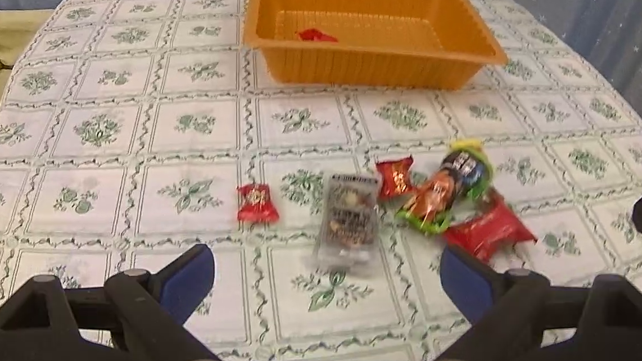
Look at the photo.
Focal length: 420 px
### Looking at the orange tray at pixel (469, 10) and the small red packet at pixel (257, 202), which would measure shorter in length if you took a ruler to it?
small red packet

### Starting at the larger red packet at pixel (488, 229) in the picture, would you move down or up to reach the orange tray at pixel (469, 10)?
up

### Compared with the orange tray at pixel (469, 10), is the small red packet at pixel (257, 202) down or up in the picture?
down

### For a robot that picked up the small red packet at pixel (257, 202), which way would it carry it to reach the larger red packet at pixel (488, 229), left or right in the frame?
right

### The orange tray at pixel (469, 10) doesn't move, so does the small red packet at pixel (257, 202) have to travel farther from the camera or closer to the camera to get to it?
farther

